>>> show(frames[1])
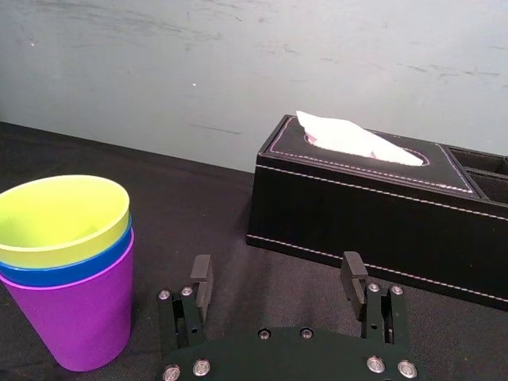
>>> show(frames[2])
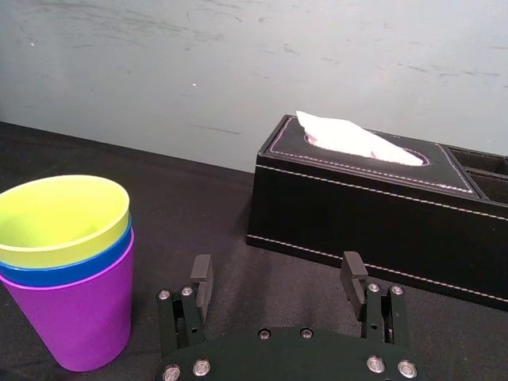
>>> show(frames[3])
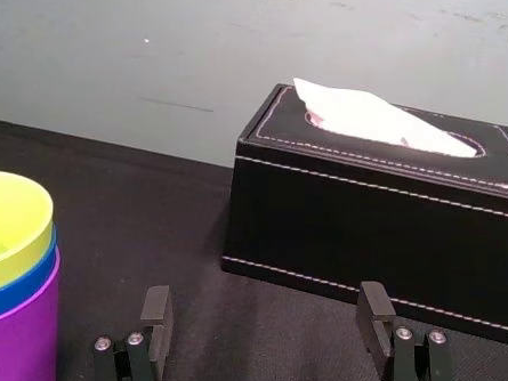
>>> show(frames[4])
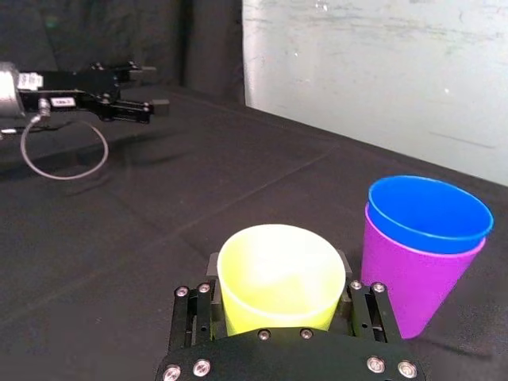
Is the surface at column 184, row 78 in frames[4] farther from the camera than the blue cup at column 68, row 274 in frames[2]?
Yep.
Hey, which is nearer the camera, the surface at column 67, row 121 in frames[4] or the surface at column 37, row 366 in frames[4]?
The surface at column 37, row 366 in frames[4].
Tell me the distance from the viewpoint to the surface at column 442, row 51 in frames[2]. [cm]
52.3 cm.
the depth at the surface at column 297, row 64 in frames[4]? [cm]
85.9 cm.
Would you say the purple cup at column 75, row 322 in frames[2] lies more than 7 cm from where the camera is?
Yep.
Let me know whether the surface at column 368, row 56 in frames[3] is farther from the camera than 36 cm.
Yep.
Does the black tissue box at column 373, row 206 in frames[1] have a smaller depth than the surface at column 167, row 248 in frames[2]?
Yep.
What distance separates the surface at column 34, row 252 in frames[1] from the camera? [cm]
12.2 cm.
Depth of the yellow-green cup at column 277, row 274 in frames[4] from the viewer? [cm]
18.5 cm.
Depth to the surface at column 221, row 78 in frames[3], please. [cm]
65.6 cm.
